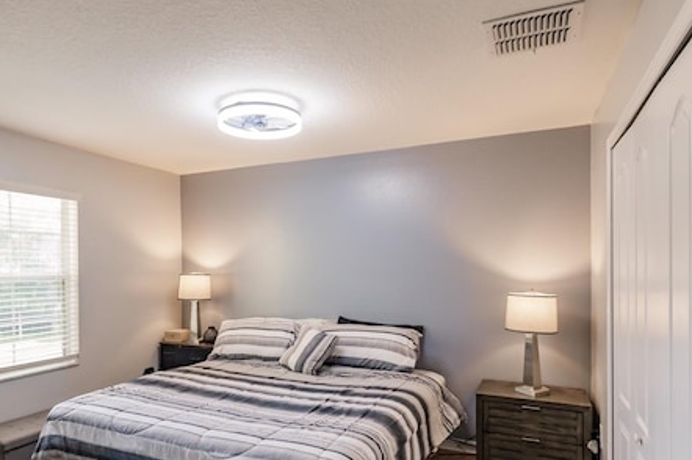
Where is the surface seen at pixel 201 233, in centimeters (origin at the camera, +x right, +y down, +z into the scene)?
(-151, 5, 462)

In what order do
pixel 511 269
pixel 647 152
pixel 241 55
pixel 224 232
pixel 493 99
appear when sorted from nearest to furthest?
pixel 647 152
pixel 241 55
pixel 493 99
pixel 511 269
pixel 224 232

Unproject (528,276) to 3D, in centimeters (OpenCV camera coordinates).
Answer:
(132, 35, 350)

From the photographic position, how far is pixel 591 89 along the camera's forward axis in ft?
9.20

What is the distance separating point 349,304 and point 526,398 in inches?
61.5

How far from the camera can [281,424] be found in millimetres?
2186

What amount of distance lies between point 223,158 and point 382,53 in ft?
7.58

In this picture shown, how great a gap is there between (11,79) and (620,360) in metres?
3.30

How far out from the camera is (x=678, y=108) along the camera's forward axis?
1401 millimetres

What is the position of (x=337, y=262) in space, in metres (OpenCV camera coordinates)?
(-0.09, 0.29, 4.04)

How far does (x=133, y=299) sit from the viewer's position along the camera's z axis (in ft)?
13.3

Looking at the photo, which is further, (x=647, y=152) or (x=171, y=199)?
(x=171, y=199)

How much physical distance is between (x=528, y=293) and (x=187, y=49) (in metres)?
2.59

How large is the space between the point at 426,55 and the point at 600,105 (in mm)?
1323

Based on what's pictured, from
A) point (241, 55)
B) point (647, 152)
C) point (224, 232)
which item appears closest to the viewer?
point (647, 152)

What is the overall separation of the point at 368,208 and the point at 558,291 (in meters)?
1.56

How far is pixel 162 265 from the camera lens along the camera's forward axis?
4421 mm

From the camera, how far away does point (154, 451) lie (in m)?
1.97

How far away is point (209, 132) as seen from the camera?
332 centimetres

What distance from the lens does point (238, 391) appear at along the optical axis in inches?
107

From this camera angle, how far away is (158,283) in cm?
437

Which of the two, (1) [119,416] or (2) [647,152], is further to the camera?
(1) [119,416]

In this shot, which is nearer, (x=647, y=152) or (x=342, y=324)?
(x=647, y=152)
